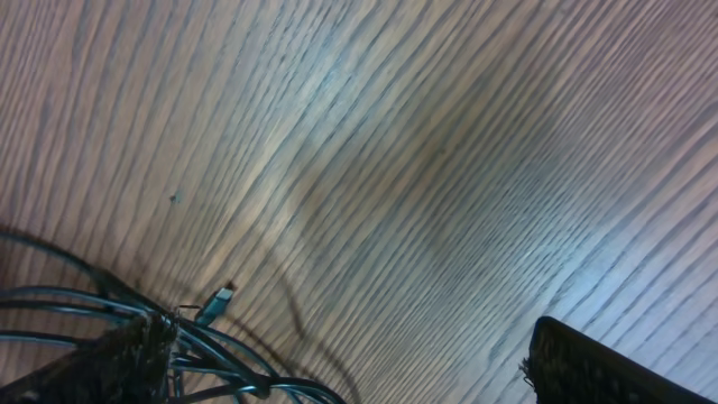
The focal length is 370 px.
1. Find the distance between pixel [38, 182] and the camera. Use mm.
211 mm.
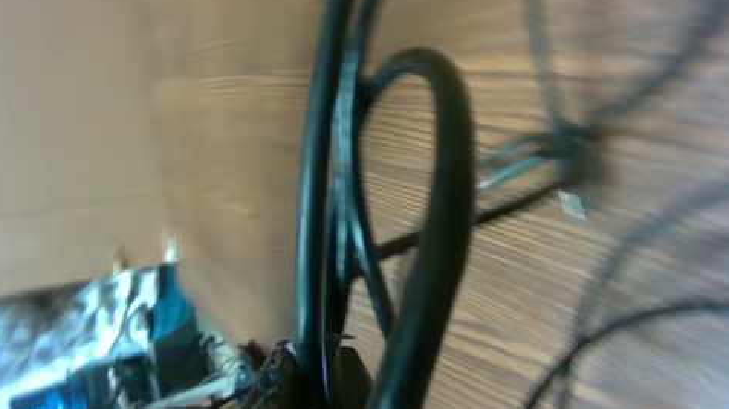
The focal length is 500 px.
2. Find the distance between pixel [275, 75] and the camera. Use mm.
478 mm.
